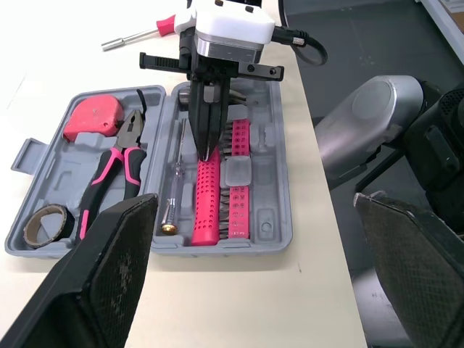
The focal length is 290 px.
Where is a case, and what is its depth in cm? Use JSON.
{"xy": [279, 204], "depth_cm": 23.2}
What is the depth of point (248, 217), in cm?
22.8
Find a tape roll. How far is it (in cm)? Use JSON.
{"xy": [43, 225], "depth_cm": 25.3}
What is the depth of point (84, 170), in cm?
28.5
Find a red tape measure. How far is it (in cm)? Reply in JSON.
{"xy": [90, 117], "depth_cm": 31.4}
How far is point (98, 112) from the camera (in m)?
0.317
